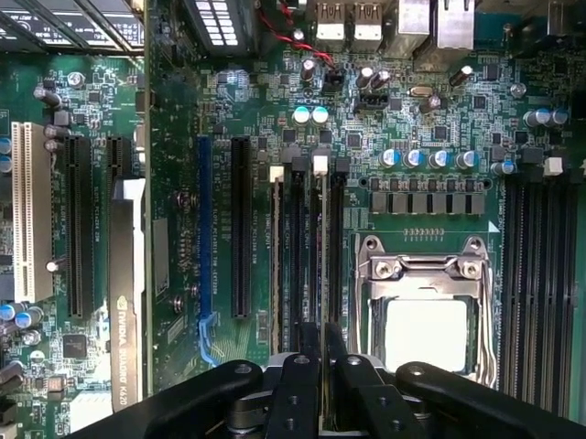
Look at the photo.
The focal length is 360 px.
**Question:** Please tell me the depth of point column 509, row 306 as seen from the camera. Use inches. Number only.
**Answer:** 7.6

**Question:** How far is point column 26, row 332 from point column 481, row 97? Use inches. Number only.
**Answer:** 10.5

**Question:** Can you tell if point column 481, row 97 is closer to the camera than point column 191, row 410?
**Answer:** No.

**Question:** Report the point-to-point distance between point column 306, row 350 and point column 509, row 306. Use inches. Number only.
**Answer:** 5.3

